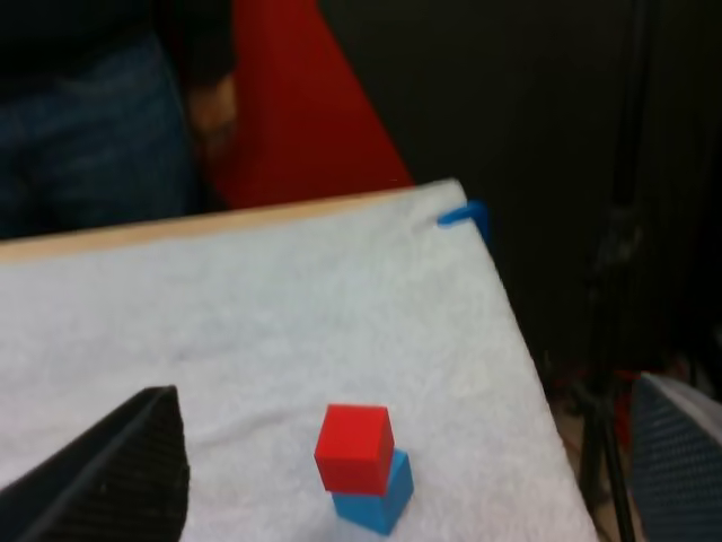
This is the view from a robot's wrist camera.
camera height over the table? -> 0.409 m
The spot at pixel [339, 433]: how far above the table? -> 0.074 m
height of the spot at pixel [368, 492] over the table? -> 0.042 m
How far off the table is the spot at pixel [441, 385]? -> 0.000 m
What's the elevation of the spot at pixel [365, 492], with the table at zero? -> 0.041 m
